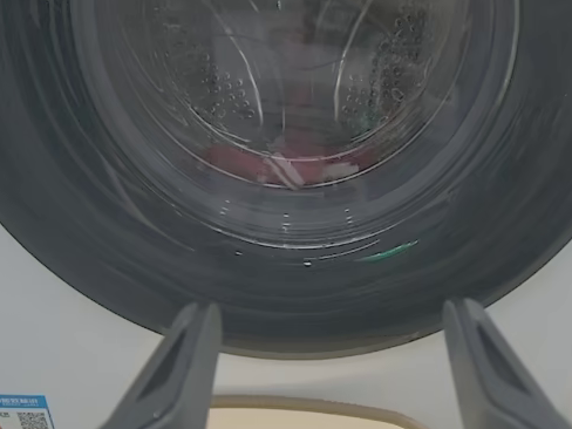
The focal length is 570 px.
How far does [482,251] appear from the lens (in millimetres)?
434

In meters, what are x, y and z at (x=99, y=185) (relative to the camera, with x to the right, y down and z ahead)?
(-0.137, -0.021, 0.430)

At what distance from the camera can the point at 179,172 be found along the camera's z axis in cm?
45.5

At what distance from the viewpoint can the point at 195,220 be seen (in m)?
0.45

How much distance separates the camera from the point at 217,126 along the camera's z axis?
0.46 m

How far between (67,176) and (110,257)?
0.232 ft

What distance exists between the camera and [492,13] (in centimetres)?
40.1

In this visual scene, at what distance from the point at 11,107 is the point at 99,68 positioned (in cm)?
6.6

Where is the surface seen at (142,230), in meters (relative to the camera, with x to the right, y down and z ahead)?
(-0.110, 0.013, 0.446)

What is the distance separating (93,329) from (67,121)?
193 millimetres

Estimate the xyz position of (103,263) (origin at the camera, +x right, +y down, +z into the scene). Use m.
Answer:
(-0.142, 0.038, 0.452)

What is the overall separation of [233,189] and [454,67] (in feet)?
0.64

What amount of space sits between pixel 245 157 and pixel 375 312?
0.16 metres

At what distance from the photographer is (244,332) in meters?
0.47

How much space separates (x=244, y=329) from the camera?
46.7 centimetres

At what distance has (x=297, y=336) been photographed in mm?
467

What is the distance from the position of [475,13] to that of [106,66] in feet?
0.88

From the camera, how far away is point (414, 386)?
570mm
